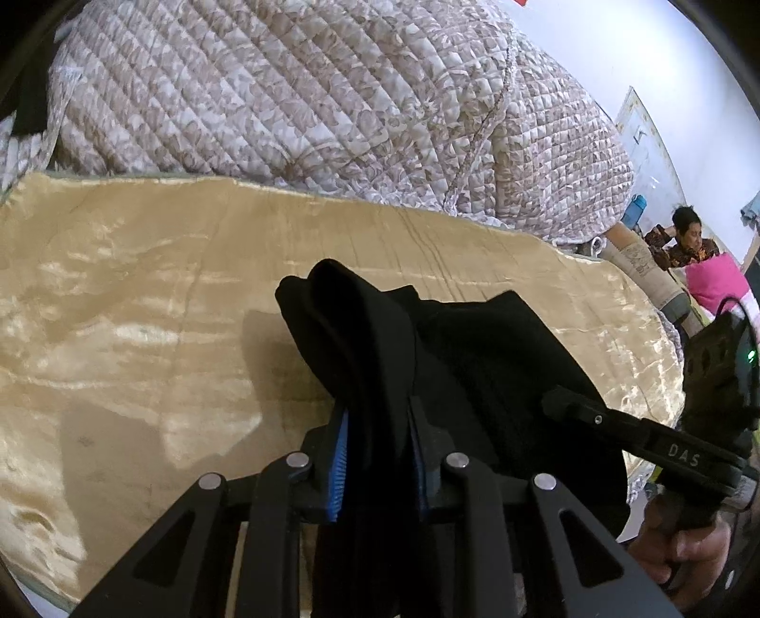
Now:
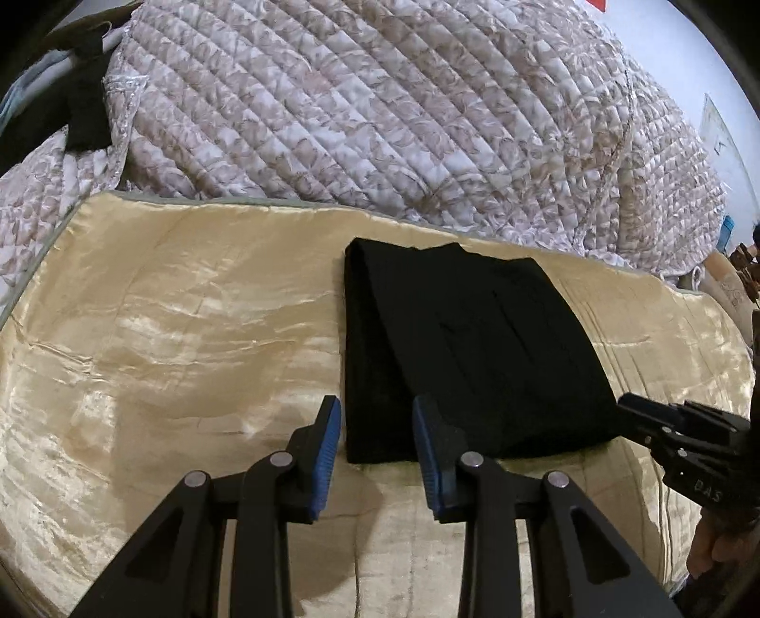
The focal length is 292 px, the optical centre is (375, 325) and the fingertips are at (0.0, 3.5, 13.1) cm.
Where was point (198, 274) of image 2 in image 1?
[97, 238]
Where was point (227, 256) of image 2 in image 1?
[121, 221]
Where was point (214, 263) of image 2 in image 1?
[111, 228]
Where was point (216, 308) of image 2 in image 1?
[106, 262]
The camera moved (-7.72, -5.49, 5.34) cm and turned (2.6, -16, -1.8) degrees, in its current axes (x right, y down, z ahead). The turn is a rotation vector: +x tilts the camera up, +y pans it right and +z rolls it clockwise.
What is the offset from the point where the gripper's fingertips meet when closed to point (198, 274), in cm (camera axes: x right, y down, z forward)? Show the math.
In image 1: (97, 238)
Lens distortion: too large to triangulate
Depth: about 23.4 cm
Right of the camera: about -16.5 cm
Down from the camera: about -4.8 cm
From the fingertips = (right, down, depth) - fingertips = (-16.5, -4.8, 23.4) - (0.0, 3.5, 13.1) = (-16.5, -8.3, 10.3) cm
Between the fingers? no
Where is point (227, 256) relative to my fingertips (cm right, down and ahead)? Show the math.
In image 1: (121, 221)
Lens distortion: too large to triangulate
Depth: about 25.6 cm
Right of the camera: about -14.5 cm
Down from the camera: about -6.8 cm
From the fingertips = (right, down, depth) - fingertips = (-14.5, -6.8, 25.6) - (0.0, 3.5, 13.1) = (-14.5, -10.3, 12.5) cm
Between the fingers? no
